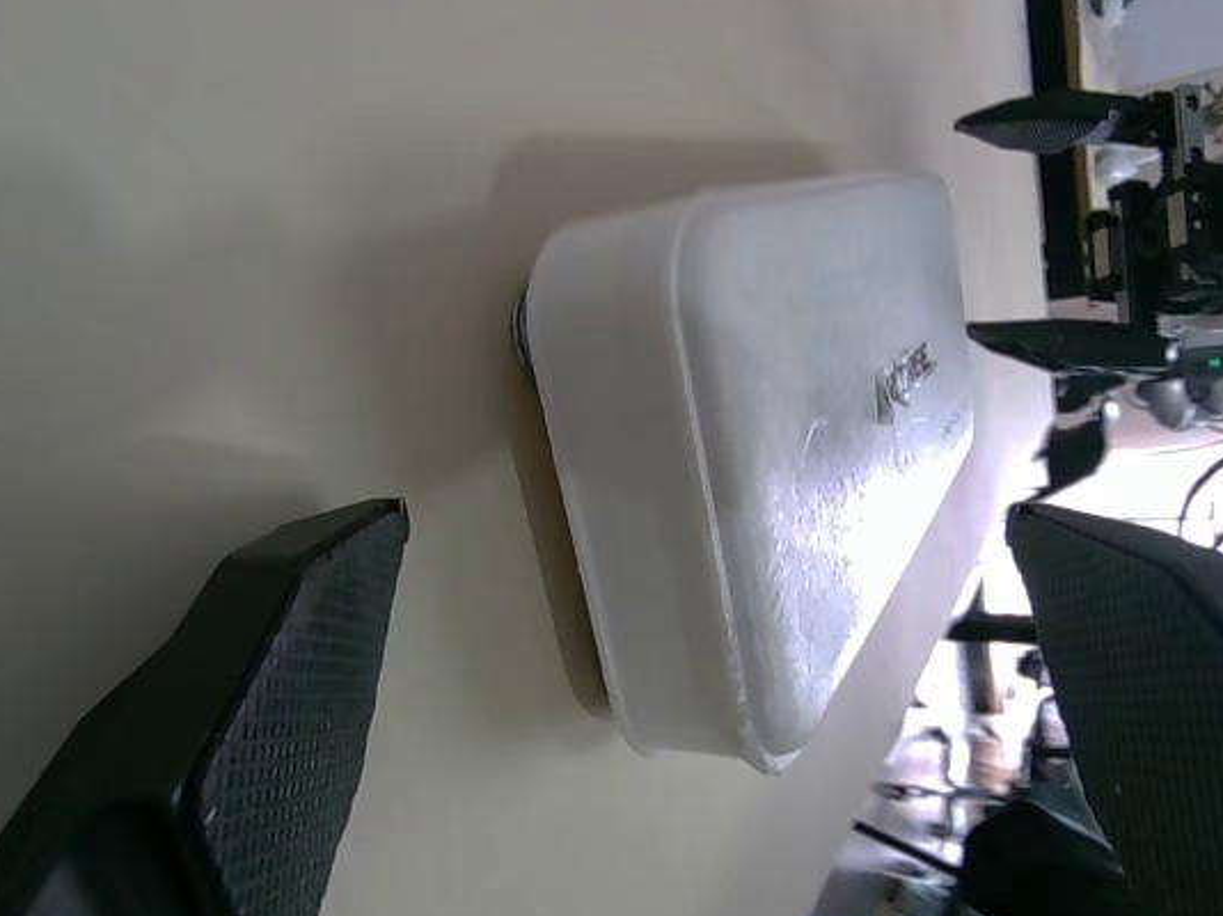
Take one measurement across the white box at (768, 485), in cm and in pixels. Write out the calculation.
True span: about 7.8 cm
Endpoints: (721, 191), (809, 738)
Apparent span = sqrt((809 - 721)^2 + (738 - 191)^2) = 554 px
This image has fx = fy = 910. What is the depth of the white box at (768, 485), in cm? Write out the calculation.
Depth = focal length * true span / apparent span = 910 * 7.8 / 554 = 12.8 cm
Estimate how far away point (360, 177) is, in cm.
10.6
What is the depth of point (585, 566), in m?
0.13
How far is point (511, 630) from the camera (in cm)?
12.5
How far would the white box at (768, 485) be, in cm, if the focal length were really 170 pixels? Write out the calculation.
Depth = focal length * true span / apparent span = 170 * 7.8 / 554 = 2.4 cm
